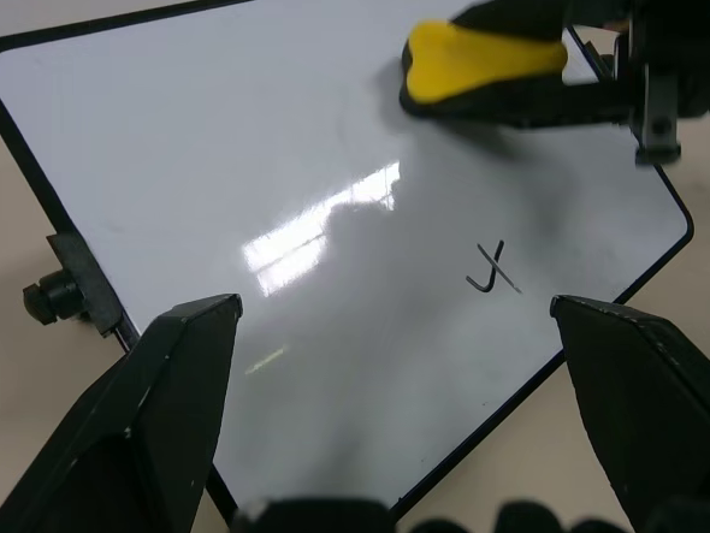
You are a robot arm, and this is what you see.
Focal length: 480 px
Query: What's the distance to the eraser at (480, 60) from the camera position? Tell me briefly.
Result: 18.8 cm, roughly.
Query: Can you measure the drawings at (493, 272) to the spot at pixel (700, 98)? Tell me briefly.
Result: Somewhere around 9.4 cm.
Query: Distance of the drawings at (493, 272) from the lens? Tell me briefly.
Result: 19.5 cm.
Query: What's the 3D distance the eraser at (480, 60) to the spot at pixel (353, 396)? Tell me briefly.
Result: My estimate is 13.9 cm.
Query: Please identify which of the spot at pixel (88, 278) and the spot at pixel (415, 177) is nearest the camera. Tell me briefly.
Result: The spot at pixel (88, 278) sits closer.
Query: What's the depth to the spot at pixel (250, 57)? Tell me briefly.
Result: The depth is 18.1 cm.
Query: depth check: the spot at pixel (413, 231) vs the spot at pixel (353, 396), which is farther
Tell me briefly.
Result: The spot at pixel (413, 231) sits farther back.
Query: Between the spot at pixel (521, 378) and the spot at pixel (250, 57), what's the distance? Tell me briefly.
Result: My estimate is 16.2 cm.
